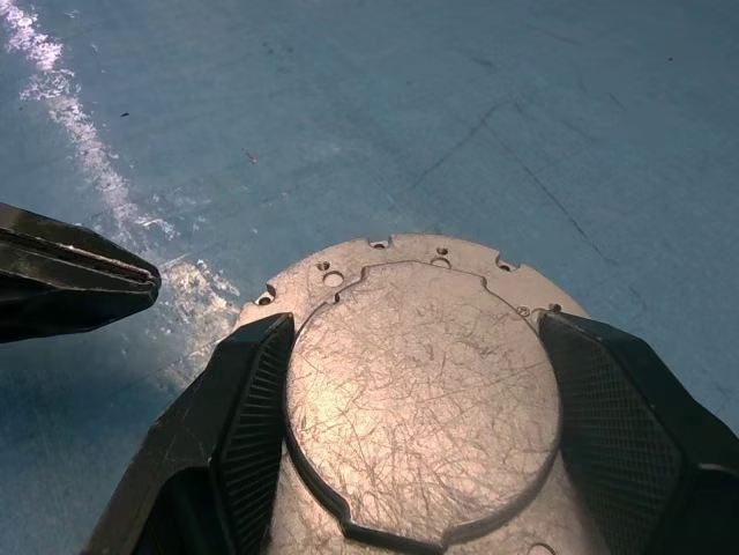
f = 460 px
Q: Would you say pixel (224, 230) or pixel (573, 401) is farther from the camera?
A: pixel (224, 230)
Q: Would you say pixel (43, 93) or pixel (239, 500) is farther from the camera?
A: pixel (43, 93)
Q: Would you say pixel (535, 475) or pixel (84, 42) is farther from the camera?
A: pixel (84, 42)
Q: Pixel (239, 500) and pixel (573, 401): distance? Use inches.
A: 2.5
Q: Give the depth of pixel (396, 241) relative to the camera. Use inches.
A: 4.9
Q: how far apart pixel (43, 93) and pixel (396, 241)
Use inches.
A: 7.9
